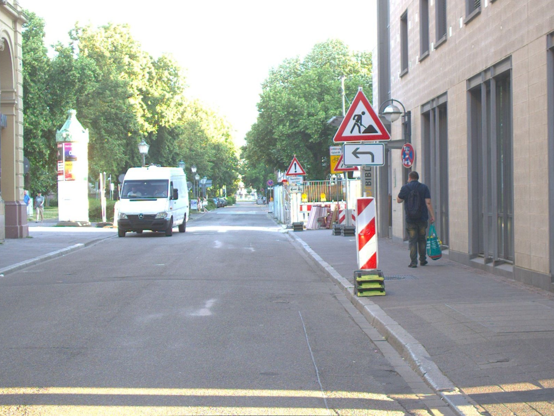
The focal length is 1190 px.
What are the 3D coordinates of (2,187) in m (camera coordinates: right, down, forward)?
(-7.73, -0.57, 33.22)

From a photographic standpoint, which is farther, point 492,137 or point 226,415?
point 492,137

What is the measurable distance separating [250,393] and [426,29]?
20.5m

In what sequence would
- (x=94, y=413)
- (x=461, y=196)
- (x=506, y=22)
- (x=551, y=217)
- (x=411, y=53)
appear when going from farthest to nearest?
(x=411, y=53)
(x=461, y=196)
(x=506, y=22)
(x=551, y=217)
(x=94, y=413)

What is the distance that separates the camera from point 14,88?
37.4 metres

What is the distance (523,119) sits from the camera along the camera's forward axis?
1802cm

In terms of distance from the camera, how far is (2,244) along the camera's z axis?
106 feet

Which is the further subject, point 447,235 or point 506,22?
point 447,235

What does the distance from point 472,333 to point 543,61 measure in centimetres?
588

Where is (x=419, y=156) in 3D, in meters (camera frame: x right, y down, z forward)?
(3.45, -1.23, 28.83)

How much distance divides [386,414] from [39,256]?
20.6m

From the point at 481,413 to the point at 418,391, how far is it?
3.83 feet

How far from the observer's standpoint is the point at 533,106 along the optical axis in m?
17.4

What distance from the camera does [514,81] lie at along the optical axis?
19570mm

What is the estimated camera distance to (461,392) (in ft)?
30.0

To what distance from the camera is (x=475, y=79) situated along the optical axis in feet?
72.0

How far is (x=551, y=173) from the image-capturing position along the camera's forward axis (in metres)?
16.4

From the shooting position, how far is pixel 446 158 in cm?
2549

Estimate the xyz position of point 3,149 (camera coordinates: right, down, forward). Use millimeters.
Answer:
(-7706, -1646, 33291)

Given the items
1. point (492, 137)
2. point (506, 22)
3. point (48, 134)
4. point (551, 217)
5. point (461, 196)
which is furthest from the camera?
point (48, 134)

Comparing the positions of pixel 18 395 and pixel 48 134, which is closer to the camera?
pixel 18 395

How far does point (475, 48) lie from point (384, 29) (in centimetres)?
1639

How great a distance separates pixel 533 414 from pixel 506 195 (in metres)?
11.8
